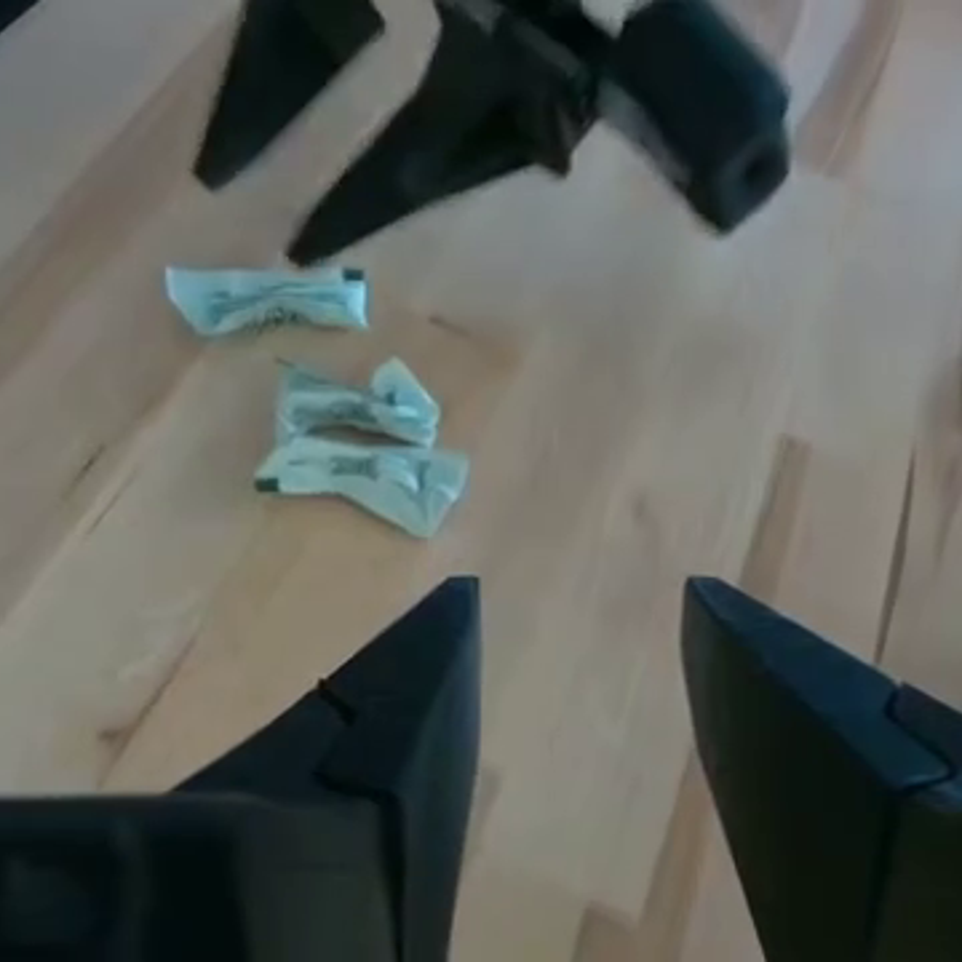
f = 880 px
> To retreat from the small wrapper seen at column 324, row 404, should a gripper at the image's centre head right or left in the picture?
right
> Splitting the photo down the middle, which half would be safe to throw away if the small wrapper seen at column 324, row 404 is needed, right or left?
right
